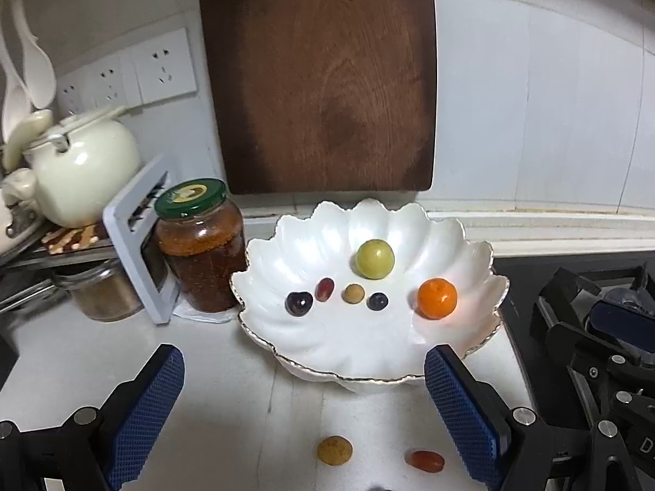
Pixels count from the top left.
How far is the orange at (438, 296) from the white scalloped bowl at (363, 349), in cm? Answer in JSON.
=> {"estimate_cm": 9.6}
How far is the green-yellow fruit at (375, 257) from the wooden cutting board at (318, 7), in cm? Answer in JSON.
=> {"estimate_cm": 29.7}
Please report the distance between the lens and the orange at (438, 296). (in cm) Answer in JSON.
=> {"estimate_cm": 32.6}
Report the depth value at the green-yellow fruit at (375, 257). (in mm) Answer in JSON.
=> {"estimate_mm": 387}
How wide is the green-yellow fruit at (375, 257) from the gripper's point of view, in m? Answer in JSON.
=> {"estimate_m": 0.047}
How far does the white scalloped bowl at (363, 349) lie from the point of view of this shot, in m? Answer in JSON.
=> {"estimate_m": 0.324}
